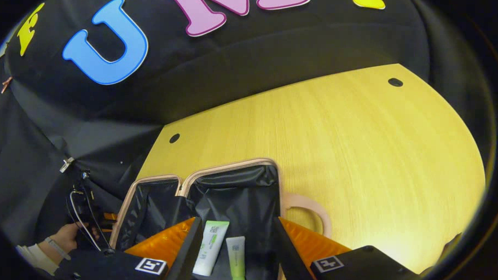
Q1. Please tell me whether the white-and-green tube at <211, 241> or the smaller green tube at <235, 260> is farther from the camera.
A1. The white-and-green tube

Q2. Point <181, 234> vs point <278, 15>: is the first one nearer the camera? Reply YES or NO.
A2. YES

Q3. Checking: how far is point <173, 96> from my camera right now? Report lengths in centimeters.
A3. 59.8 cm

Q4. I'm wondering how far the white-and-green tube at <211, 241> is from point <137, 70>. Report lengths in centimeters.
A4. 59.0 cm

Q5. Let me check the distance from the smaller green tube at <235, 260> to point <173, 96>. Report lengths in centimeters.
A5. 61.7 cm

